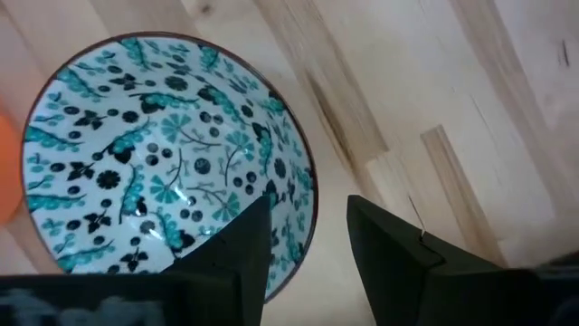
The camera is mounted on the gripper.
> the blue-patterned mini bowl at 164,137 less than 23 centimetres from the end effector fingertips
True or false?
True
